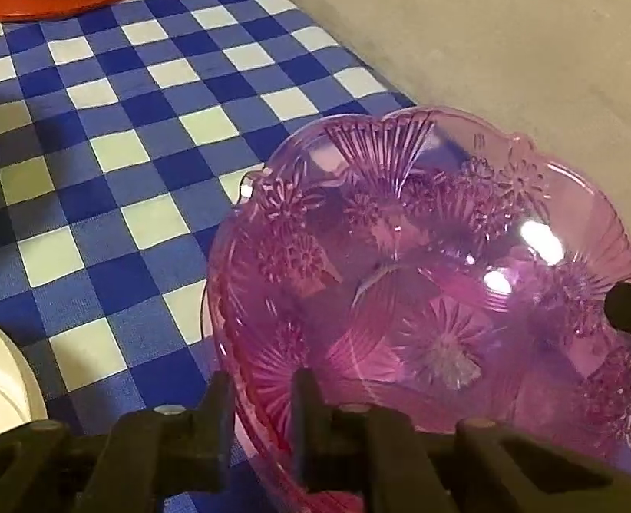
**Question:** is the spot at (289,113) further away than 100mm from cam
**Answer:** yes

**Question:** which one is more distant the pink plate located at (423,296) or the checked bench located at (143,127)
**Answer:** the checked bench

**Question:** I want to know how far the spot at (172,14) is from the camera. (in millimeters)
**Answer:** roughly 390mm

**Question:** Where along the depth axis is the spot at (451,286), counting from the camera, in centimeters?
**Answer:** roughly 23.7cm

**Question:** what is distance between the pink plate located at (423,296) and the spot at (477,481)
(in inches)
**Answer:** roughly 6.1in

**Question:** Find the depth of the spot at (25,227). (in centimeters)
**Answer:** roughly 25.7cm

